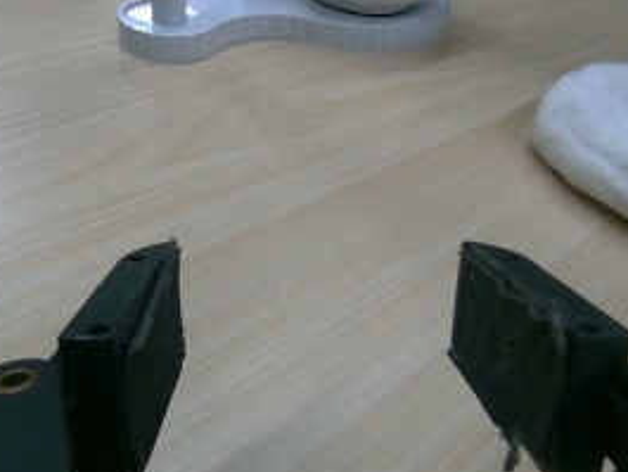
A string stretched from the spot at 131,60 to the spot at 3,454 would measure 0.264 metres.
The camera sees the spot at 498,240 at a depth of 0.220 metres.
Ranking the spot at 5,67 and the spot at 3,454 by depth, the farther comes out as the spot at 5,67.
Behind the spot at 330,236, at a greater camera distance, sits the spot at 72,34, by 0.083 metres.
